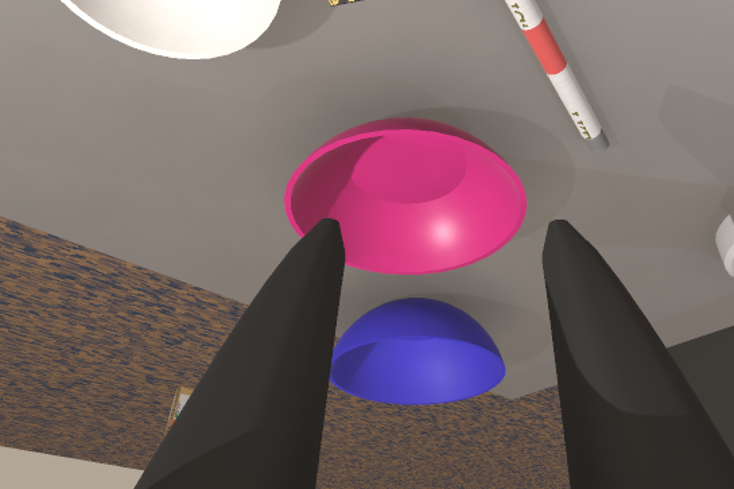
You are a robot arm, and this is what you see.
Are my finger tips less than 7 cm off from the pen at (551,58)?
No.
Are my finger tips less than 10 cm off from the bowl at (408,196)?
No.
Are my finger tips less than 83 cm off from the bowl at (416,359)?
Yes.
